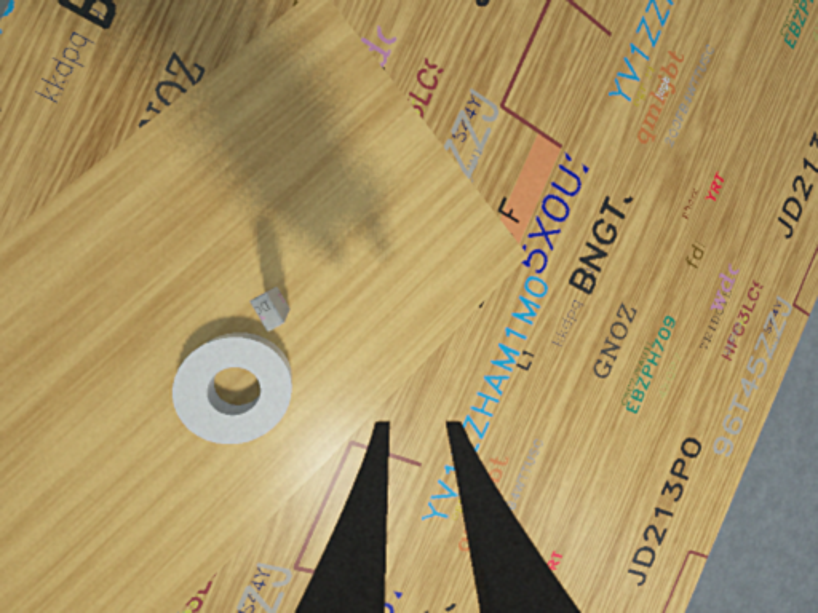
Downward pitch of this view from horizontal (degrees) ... 74
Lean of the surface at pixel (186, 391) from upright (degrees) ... 90
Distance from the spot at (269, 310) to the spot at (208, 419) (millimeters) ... 101
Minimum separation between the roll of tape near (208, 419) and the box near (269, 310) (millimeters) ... 18
